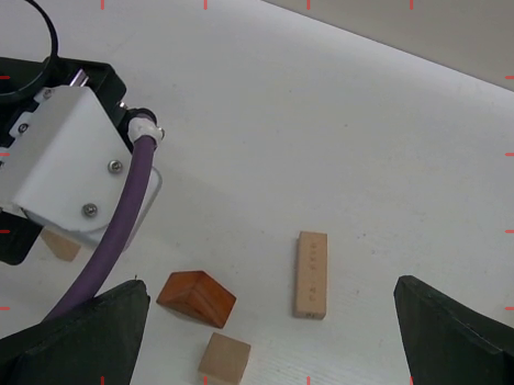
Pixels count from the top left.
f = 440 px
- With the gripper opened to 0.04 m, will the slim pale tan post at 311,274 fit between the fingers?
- yes
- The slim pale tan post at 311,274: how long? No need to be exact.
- roughly 0.08 m
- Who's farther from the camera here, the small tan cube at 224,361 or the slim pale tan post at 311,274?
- the slim pale tan post
